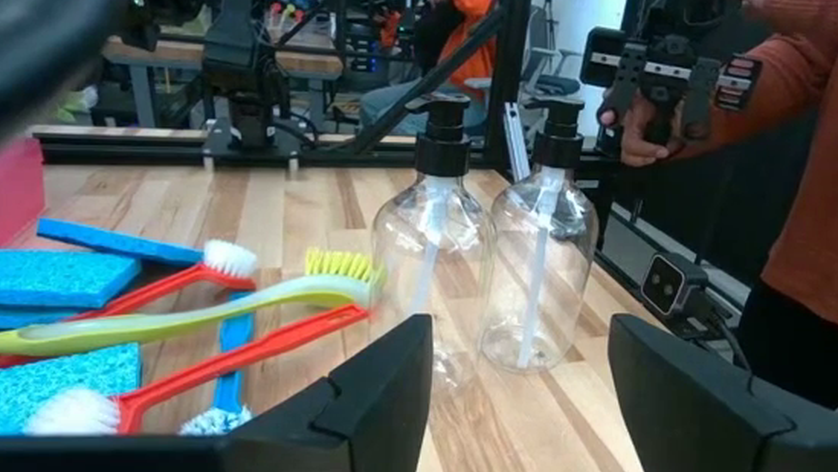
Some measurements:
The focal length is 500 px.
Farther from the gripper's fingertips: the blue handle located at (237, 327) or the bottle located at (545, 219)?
blue handle
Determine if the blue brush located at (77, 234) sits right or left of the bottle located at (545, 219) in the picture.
left
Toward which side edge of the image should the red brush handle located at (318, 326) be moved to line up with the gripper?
right
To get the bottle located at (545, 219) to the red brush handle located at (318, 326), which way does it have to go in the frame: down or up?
down
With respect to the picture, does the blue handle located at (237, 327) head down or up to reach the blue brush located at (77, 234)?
up
